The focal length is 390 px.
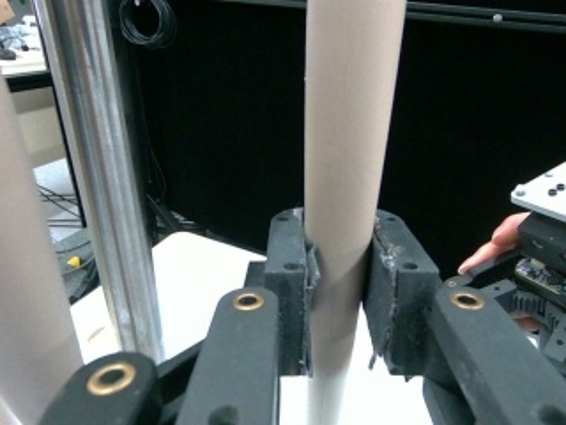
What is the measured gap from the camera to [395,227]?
97 mm

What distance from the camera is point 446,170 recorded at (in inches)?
42.65

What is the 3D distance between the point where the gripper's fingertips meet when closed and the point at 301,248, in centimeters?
2.7

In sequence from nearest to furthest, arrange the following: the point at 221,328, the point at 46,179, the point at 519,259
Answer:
the point at 221,328 → the point at 519,259 → the point at 46,179

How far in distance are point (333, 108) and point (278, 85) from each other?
1.145 m

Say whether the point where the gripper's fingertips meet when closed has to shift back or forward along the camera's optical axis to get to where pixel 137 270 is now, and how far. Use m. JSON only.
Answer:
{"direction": "forward", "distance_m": 0.021}

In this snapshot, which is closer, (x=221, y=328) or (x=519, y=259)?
(x=221, y=328)

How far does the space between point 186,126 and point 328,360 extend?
134.6cm

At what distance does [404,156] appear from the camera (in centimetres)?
111.9

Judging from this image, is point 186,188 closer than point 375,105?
No

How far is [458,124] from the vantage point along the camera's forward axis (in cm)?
102.1

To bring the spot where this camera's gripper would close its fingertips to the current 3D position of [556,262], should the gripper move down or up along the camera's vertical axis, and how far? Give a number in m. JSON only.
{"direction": "down", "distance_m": 0.023}

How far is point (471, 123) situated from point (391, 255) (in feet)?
3.513

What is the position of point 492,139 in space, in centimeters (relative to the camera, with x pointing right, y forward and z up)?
(56.3, 99.9, 19.7)

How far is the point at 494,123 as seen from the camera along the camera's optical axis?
982mm

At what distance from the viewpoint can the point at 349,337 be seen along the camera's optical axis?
0.114m

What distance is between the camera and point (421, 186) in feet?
3.717

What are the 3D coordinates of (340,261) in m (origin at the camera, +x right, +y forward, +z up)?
(0.014, 0.092, -0.012)

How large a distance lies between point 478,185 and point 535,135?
0.617 ft

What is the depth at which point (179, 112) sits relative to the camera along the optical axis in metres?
1.358

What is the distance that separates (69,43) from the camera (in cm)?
9.9

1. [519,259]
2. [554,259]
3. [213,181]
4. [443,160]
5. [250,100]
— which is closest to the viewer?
[554,259]

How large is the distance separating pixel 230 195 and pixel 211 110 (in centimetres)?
30.7

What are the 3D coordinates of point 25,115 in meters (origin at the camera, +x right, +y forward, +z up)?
(-0.974, 1.500, 0.366)

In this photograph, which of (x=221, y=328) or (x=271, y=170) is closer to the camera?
(x=221, y=328)

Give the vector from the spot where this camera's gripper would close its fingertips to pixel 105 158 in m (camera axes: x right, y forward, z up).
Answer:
(-0.067, 0.001, 0.023)

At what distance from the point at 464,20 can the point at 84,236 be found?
166.0 cm
